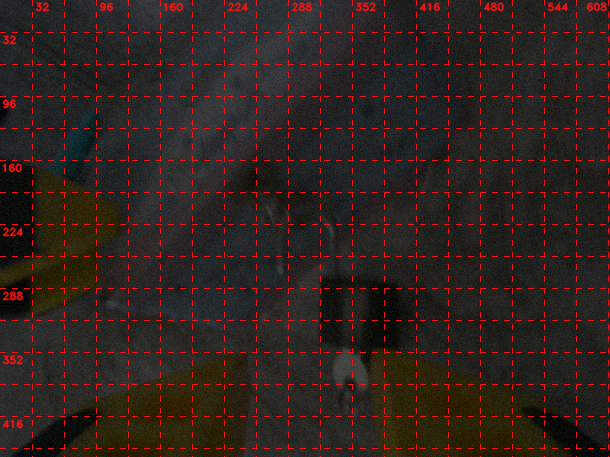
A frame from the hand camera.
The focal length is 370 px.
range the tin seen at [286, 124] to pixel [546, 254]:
10.0 centimeters
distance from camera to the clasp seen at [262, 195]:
14.1 centimeters
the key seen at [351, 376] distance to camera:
14.9 centimeters
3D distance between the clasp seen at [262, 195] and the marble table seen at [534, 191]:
10.1 centimeters
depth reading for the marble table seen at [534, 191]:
13.6 centimeters
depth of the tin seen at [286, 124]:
12.9 centimeters
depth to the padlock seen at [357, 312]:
14.1 centimeters
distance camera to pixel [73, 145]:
56.9 centimeters
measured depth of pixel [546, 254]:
12.6 centimeters
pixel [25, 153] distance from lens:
69.2 centimeters
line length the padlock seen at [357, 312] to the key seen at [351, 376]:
2.9 centimeters
